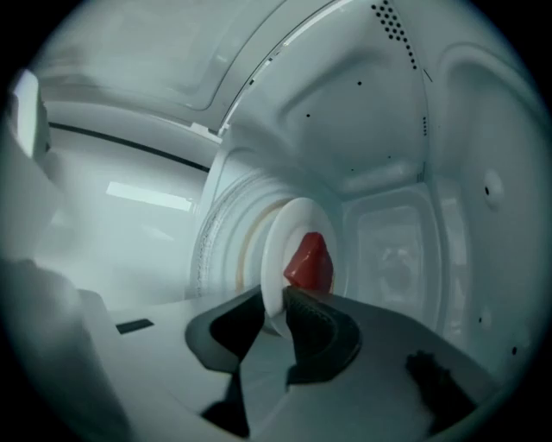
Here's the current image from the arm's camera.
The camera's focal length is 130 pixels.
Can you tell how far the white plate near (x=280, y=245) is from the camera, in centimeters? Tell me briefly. Roughly 11.3 centimeters from the viewpoint.
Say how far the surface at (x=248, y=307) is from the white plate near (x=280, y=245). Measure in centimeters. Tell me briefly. Best guess: 5.6 centimeters.
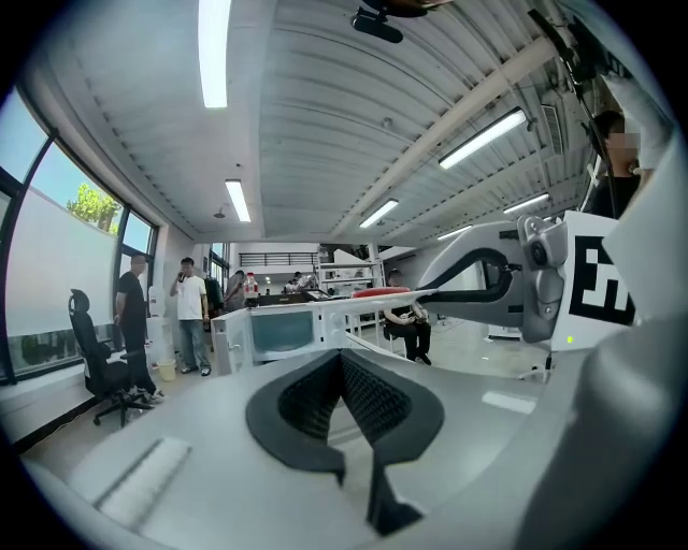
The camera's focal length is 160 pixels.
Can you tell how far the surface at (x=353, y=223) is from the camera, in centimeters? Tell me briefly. Roughly 403.6 centimeters from the viewpoint.
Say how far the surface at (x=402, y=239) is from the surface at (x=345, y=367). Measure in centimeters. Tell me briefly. Best guess: 525.4 centimeters.
